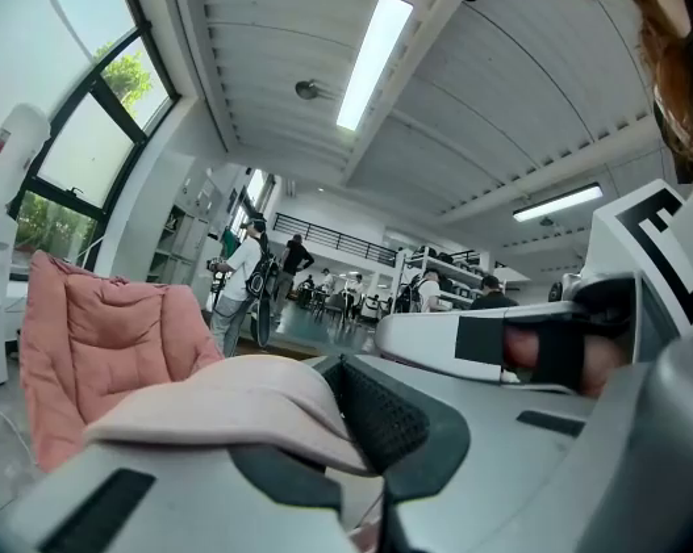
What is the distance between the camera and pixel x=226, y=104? Close to 177.0 cm.
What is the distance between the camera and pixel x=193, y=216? Close to 164.6 cm.
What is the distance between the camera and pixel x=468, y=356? Close to 7.9 cm.
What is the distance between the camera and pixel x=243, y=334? Close to 246.5 cm.
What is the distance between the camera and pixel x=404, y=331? Close to 10.7 cm.
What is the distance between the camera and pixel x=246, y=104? Close to 178.0 cm.
